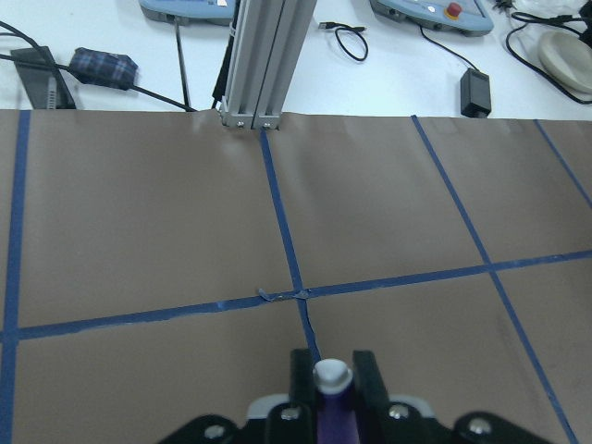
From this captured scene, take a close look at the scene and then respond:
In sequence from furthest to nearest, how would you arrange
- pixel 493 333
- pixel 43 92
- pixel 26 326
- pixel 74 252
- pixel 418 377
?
1. pixel 43 92
2. pixel 493 333
3. pixel 418 377
4. pixel 74 252
5. pixel 26 326

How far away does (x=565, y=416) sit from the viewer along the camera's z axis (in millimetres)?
436

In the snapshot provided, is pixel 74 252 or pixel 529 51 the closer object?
pixel 74 252

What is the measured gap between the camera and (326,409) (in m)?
0.11

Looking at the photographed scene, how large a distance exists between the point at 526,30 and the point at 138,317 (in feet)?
3.68

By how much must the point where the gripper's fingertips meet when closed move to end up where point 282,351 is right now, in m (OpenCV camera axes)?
(-0.027, 0.059, 0.231)

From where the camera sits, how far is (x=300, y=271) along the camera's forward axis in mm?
439

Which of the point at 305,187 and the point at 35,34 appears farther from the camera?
the point at 35,34

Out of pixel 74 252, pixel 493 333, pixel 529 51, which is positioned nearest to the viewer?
pixel 74 252

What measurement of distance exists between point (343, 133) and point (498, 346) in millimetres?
311

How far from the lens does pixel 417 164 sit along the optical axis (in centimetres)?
57.0

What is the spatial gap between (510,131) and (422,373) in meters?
0.44

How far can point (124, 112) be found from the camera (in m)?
0.48

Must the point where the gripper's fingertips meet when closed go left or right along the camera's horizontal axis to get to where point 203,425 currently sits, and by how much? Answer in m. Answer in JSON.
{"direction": "left", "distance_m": 0.036}

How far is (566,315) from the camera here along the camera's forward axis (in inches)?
19.91

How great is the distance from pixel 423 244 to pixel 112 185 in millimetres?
346

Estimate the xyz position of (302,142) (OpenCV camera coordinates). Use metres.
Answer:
(0.004, -0.100, 0.532)

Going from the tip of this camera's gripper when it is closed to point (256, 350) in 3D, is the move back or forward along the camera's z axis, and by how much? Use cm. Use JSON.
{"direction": "forward", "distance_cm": 22.5}

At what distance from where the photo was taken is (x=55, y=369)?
0.34 metres

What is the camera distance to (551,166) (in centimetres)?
65.0

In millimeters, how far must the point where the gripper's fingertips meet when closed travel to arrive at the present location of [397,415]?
54

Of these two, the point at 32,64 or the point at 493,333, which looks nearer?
the point at 493,333

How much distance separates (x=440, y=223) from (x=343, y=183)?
0.427 ft

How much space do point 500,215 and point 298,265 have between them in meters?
0.30

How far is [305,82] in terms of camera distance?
72.3cm

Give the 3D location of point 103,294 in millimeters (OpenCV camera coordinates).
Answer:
(-170, 62, 374)

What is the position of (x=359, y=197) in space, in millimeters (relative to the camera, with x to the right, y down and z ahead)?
(73, -31, 512)
